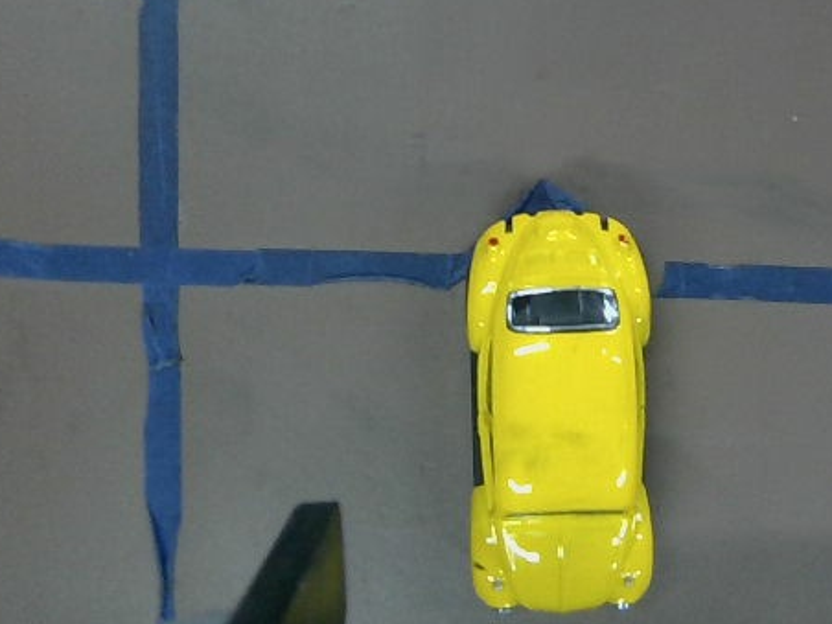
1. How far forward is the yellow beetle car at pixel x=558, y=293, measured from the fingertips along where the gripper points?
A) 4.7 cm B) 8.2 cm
A) 4.7 cm
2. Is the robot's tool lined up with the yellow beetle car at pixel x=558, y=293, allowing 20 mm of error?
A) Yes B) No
B) No
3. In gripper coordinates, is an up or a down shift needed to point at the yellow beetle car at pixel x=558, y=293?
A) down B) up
B) up
